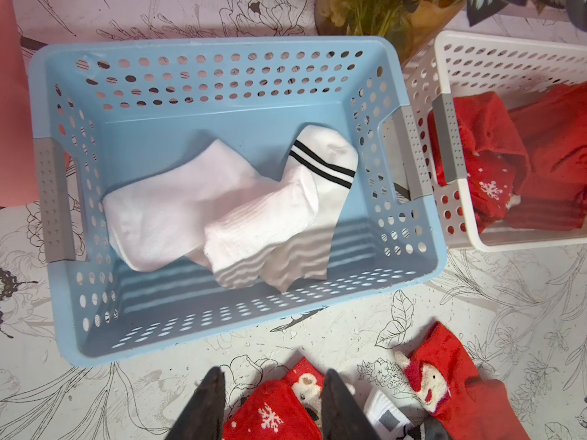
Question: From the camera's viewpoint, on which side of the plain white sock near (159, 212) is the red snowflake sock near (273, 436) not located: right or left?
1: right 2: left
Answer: 2

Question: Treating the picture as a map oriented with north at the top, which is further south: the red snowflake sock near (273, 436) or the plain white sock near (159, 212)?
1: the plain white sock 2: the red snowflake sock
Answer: 2

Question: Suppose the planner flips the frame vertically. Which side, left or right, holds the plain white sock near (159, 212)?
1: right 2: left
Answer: 2

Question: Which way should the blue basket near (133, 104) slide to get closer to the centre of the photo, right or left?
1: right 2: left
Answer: 1

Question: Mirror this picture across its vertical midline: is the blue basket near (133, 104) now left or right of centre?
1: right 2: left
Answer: 1

